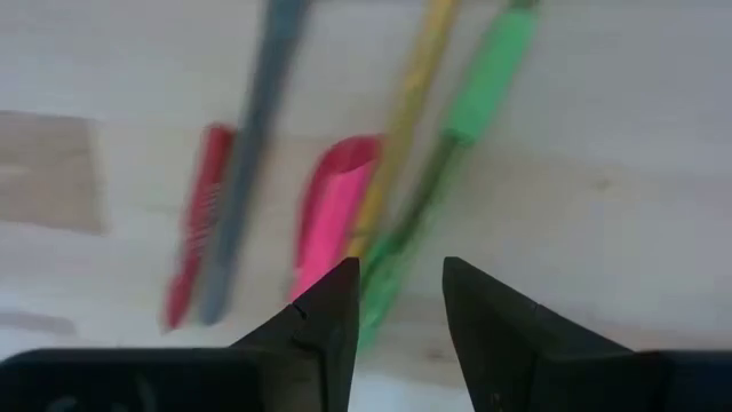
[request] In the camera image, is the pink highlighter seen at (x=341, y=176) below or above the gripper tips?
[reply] Above.
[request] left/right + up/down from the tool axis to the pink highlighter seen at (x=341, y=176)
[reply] Left 19 millimeters; up 23 millimeters.
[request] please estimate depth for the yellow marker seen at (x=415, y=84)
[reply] 114 millimeters.
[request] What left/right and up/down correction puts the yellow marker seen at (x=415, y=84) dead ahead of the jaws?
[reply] Right 5 millimeters; up 51 millimeters.
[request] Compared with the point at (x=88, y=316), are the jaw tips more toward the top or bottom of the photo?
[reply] Top.
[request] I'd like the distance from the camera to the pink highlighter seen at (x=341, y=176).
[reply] 120 millimeters.
